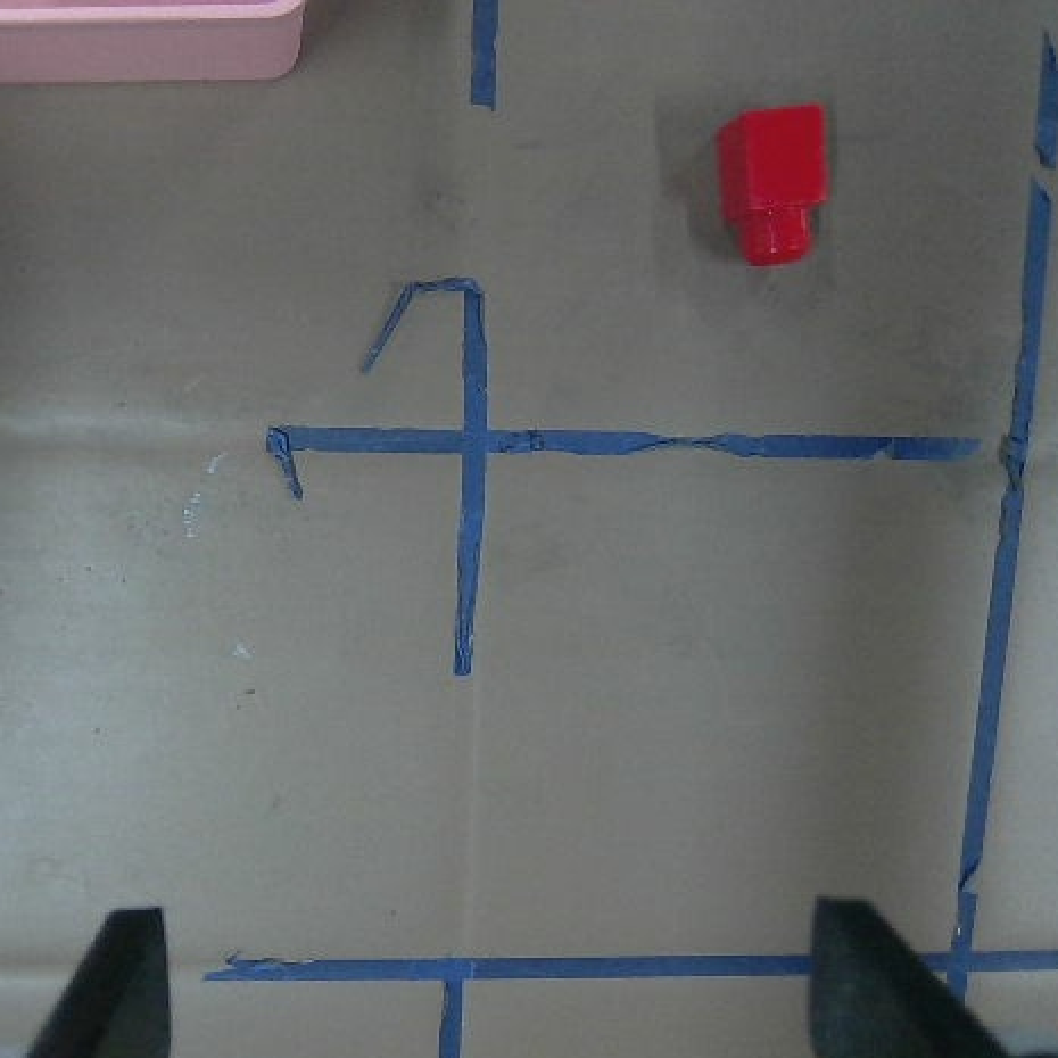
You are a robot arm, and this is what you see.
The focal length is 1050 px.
How far is the small red one-stud plastic brick at (770,183) from me, looking through this camera in inches? A rough figure will do. Just the number.
Answer: 16
I'd like the real length of the small red one-stud plastic brick at (770,183), please. Report lengths in inches. A rough figure will do. Just the number.
Answer: 2
